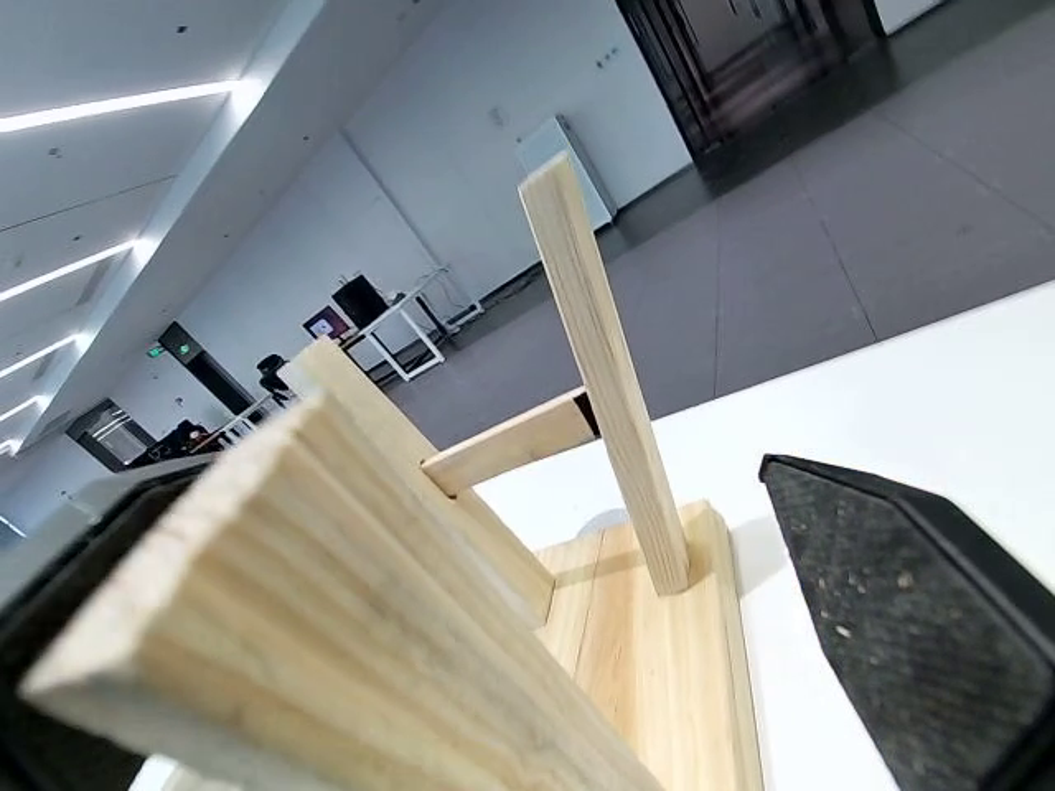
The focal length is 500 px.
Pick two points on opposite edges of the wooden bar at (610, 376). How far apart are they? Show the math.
Real span ≈ 2.1 cm
Edge pixels: (585, 385), (632, 369)
Apparent span = √((632 - 585)² + (385 - 369)²) = 50 px
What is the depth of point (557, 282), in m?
0.193
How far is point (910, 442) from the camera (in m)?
0.281
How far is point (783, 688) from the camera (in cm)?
22.4
